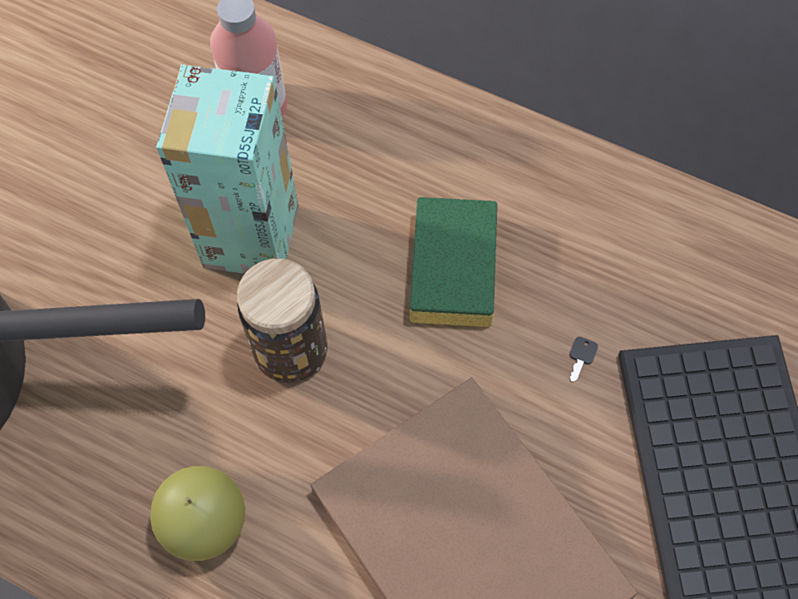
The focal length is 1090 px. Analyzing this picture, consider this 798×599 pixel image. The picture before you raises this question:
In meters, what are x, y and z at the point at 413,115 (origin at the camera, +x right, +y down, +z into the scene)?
(0.013, -0.168, 0.992)

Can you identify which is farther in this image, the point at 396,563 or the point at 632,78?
the point at 632,78

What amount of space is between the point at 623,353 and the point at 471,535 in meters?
0.195

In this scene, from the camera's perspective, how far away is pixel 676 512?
2.683ft

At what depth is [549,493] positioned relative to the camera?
820 millimetres

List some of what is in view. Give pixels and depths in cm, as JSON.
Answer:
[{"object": "jar", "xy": [283, 319], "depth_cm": 78.4}, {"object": "box", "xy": [464, 512], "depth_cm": 81.4}]

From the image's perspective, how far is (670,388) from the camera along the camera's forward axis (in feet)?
2.820

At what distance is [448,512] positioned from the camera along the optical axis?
2.672ft

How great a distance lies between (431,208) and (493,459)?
0.221 metres

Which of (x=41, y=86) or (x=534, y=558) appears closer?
(x=534, y=558)

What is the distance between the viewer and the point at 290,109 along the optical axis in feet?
3.268

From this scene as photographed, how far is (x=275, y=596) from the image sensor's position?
0.812m

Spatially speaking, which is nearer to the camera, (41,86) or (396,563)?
(396,563)

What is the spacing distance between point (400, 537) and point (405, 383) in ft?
0.430

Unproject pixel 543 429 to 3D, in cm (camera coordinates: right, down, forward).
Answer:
(11.4, 10.3, 86.4)

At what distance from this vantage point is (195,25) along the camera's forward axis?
1038 millimetres

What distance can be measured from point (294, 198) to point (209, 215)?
0.355 feet

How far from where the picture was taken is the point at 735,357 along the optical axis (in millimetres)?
870
